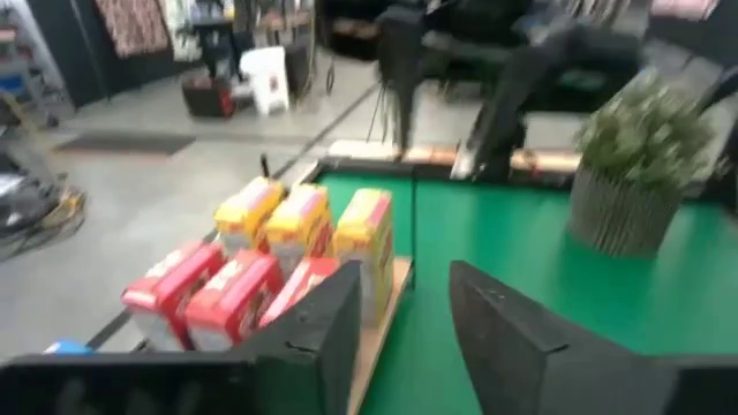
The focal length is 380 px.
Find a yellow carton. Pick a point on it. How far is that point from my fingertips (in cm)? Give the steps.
Where the fingertips would meet: pixel (406, 276), depth ≈ 11.0 cm
Yellow carton: pixel (362, 236), depth ≈ 33.7 cm
Forward = object depth - fingertip depth = 33.7 - 11.0 = 22.7 cm
Right of the fingertips ≈ -1.9 cm
Down from the fingertips ≈ 0.4 cm
Distance = sqrt(forward^2 + right^2 + down^2) = sqrt(22.7^2 + (-1.9)^2 + 0.4^2) = 22.8 cm
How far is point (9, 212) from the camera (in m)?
2.60
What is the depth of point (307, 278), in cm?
28.6
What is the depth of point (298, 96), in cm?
449.3
